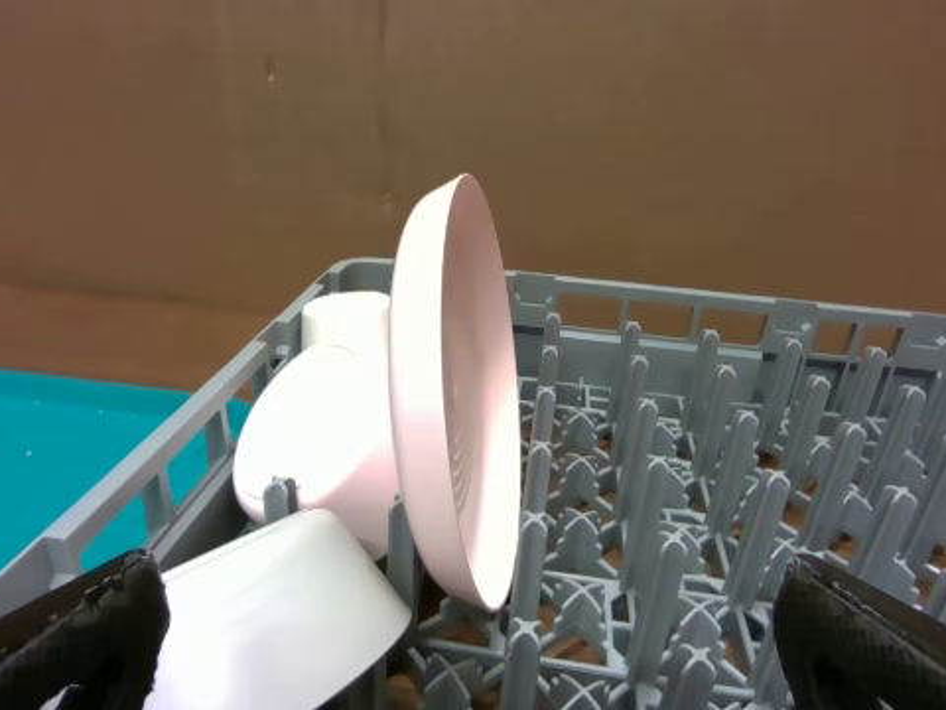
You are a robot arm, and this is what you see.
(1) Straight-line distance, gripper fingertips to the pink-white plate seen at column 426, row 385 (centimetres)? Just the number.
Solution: 10.6
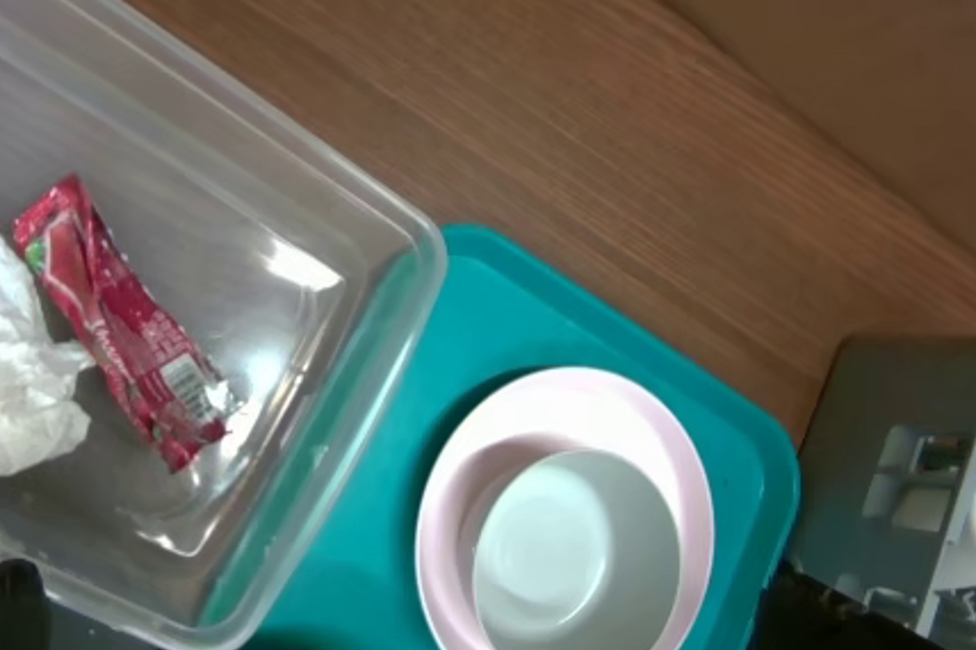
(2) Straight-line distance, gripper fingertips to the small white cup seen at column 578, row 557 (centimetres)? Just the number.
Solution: 35.1
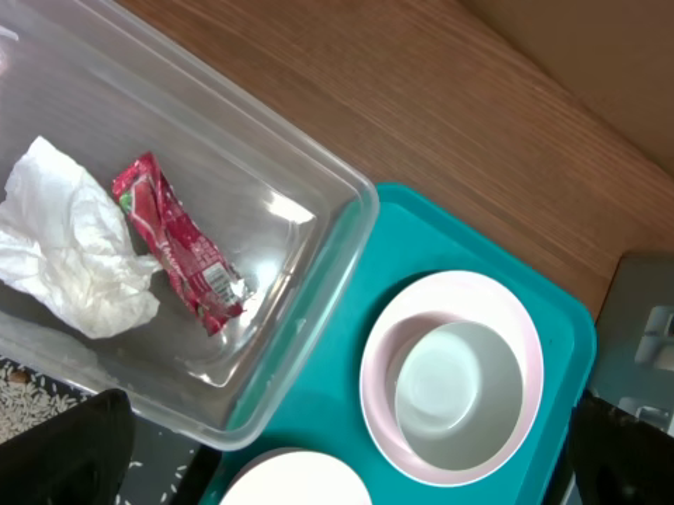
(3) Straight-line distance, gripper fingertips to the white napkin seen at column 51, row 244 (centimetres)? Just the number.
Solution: 27.2
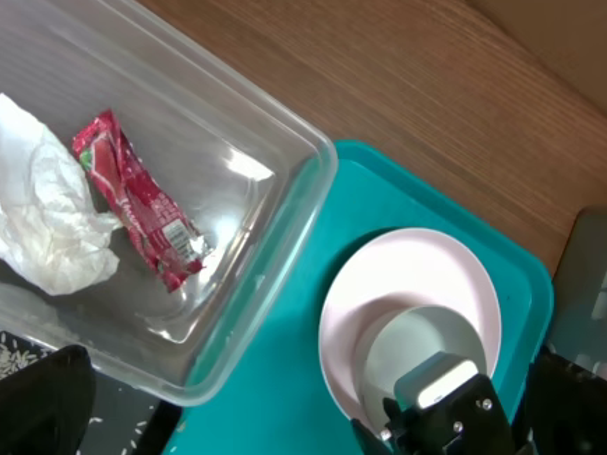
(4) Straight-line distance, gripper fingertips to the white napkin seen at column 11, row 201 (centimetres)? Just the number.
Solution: 27.2
